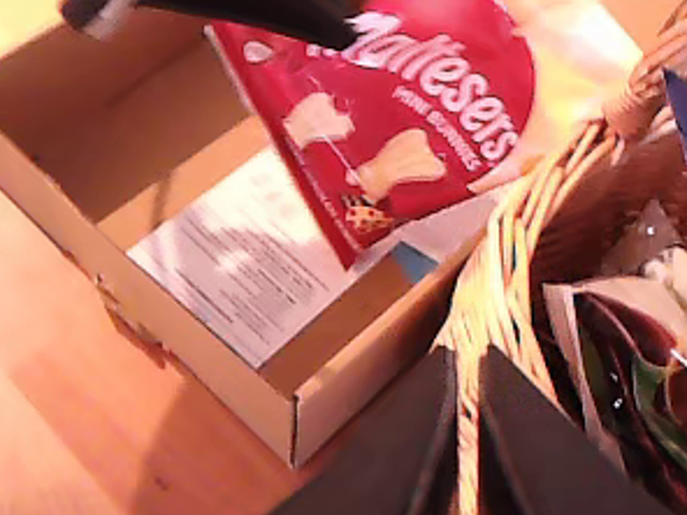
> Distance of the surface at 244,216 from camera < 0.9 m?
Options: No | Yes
Yes
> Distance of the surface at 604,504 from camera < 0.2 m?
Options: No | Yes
Yes
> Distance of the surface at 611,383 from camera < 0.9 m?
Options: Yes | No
Yes
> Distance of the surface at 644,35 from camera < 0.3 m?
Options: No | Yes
No
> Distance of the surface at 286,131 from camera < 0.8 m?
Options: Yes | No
Yes
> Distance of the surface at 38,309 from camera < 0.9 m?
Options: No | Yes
Yes
